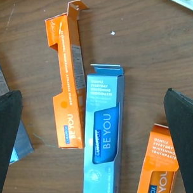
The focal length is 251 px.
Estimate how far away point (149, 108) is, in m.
0.30
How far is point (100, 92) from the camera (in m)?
0.28
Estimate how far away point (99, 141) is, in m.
0.29
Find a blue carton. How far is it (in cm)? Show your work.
Location: (102, 144)
Endpoints: (85, 138), (121, 140)
Span in the image = √((121 − 85)² + (140 − 138)²) = 36 px
Actual span ≈ 4.3 cm
Depth = focal length × actual span ÷ span in the image = 251 × 4.3 ÷ 36 = 30.0 cm
